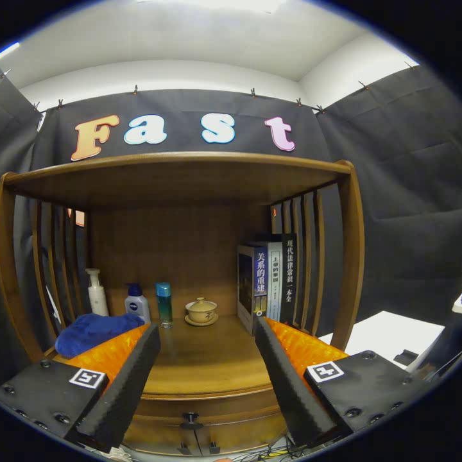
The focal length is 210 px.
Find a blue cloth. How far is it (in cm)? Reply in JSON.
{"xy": [95, 330], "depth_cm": 35.7}
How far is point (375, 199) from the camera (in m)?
0.858
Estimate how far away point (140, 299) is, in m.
0.497
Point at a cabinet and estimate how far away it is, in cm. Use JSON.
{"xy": [179, 186], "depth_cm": 35.2}
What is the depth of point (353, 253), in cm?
26.0
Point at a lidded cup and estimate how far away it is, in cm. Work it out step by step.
Position in the image: (201, 311)
Edges: (184, 311), (217, 311)
Apparent span = 217 - 184 = 33 px
Real span: about 8.5 cm
Depth = focal length * real span / apparent span = 210 * 8.5 / 33 = 54.1 cm
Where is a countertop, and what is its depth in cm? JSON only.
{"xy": [205, 359], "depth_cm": 35.1}
